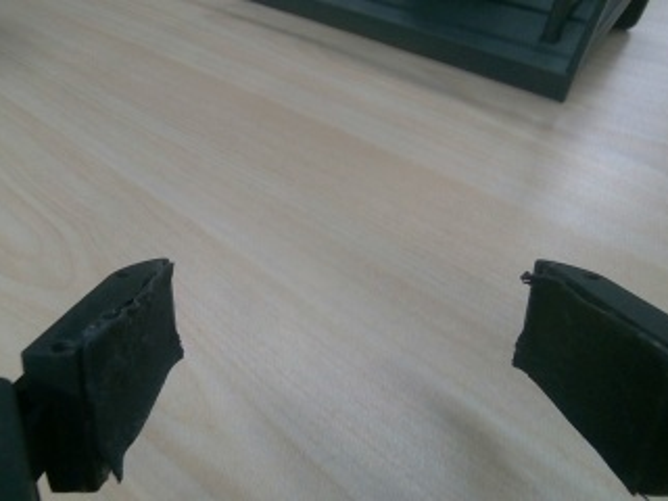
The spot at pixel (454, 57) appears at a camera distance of 24.1 centimeters.
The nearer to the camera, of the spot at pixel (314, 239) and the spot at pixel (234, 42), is the spot at pixel (314, 239).
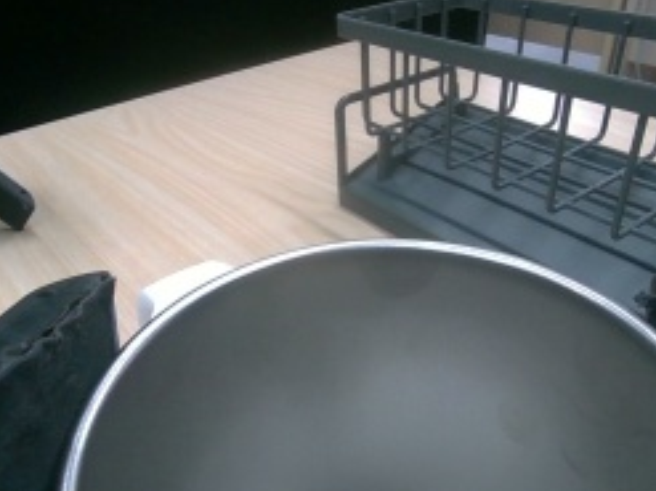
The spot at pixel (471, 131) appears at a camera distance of 32.7 centimeters.
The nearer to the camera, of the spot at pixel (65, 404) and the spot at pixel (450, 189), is the spot at pixel (65, 404).
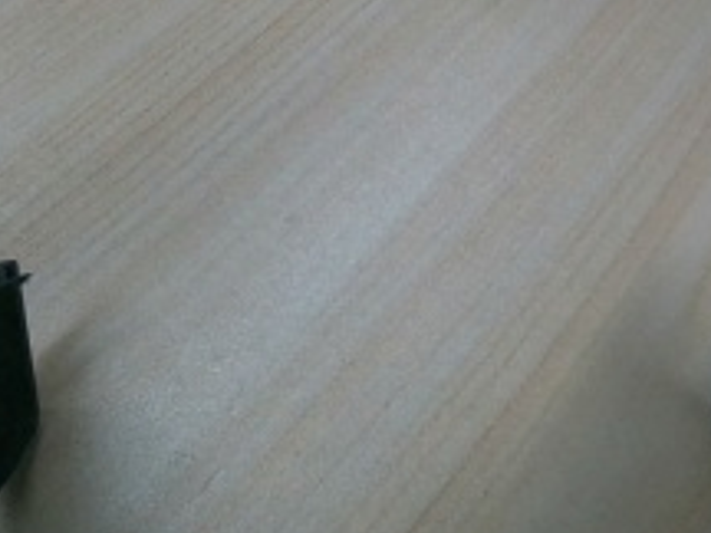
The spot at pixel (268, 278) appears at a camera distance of 10.9 centimeters.
